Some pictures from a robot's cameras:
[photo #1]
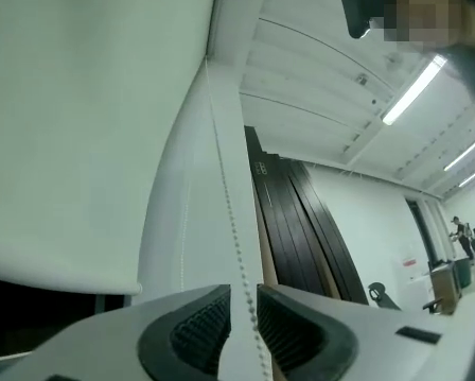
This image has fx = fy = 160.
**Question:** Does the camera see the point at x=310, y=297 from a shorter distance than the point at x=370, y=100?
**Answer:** yes

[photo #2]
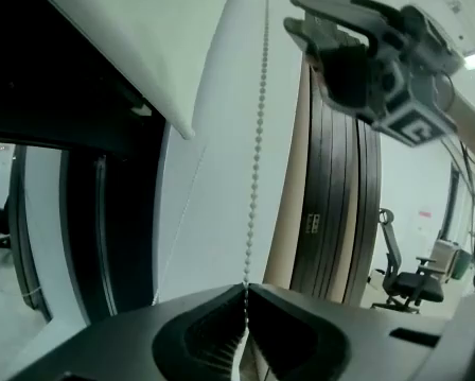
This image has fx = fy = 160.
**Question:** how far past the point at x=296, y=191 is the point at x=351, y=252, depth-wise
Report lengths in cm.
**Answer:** ~16.2 cm

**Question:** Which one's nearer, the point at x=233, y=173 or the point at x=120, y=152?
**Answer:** the point at x=120, y=152

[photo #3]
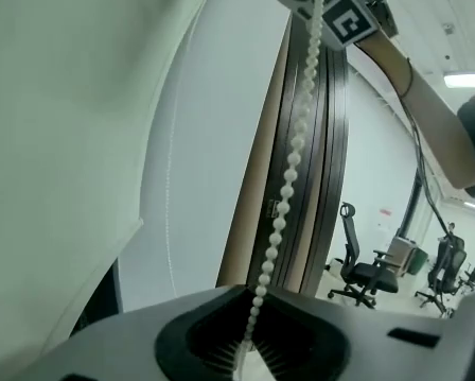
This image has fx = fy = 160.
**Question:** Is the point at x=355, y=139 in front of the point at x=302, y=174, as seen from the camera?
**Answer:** no

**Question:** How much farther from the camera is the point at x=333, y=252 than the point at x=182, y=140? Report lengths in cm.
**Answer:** ~158.0 cm

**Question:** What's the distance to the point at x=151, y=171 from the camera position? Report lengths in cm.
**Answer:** ~28.8 cm

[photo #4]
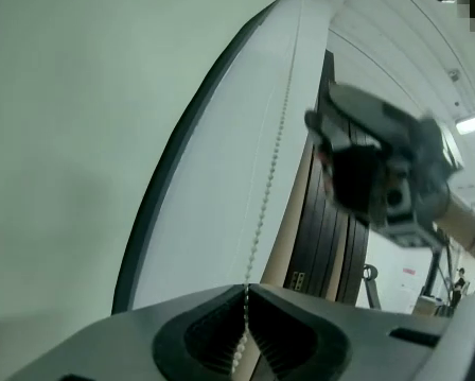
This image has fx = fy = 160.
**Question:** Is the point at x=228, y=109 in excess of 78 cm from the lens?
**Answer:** no

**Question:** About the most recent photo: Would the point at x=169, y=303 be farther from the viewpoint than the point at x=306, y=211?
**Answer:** no

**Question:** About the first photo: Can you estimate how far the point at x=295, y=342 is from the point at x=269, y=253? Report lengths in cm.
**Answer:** ~35.9 cm

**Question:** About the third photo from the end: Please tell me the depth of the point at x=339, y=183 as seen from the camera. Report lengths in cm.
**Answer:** ~51.4 cm

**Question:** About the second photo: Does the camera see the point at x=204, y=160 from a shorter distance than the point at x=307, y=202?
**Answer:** yes

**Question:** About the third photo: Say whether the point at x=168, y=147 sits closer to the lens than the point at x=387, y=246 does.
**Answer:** yes

